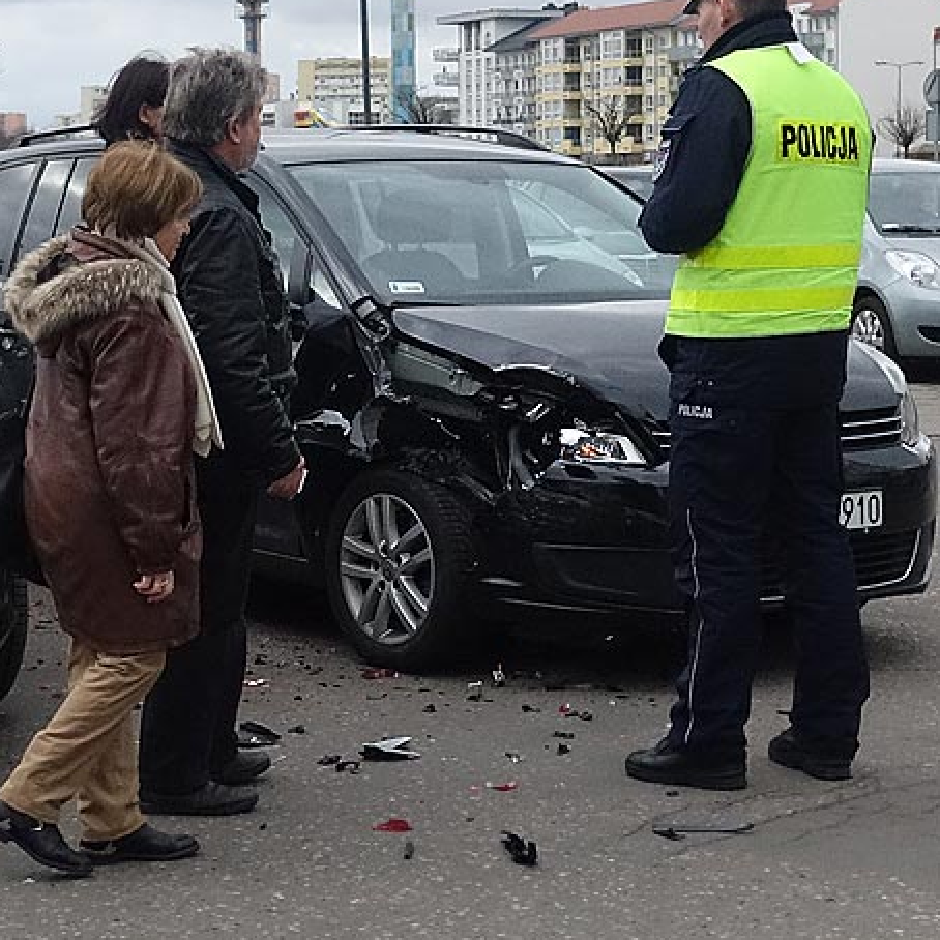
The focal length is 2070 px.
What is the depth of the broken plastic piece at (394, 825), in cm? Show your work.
Opposite edges: (374, 824), (412, 828)
True size ≈ 8.9 cm
Size in pixels = sqrt((412 - 374)^2 + (828 - 824)^2) = 38 px
Distance = focal length * true size / size in pixels = 2070 * 8.9 / 38 = 484.8 cm
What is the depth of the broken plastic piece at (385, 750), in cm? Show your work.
Opposite edges: (358, 754), (417, 750)
True size ≈ 15.6 cm
Size in pixels = sqrt((417 - 358)^2 + (754 - 750)^2) = 59 px
Distance = focal length * true size / size in pixels = 2070 * 15.6 / 59 = 547.3 cm
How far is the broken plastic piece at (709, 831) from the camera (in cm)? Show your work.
Opposite edges: (653, 833), (753, 830)
True size ≈ 23.3 cm
Size in pixels = sqrt((753 - 653)^2 + (833 - 830)^2) = 100 px
Distance = focal length * true size / size in pixels = 2070 * 23.3 / 100 = 482.3 cm
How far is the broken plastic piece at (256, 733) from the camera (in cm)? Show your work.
Opposite edges: (237, 738), (280, 735)
True size ≈ 11.8 cm
Size in pixels = sqrt((280 - 237)^2 + (738 - 735)^2) = 43 px
Distance = focal length * true size / size in pixels = 2070 * 11.8 / 43 = 568.0 cm
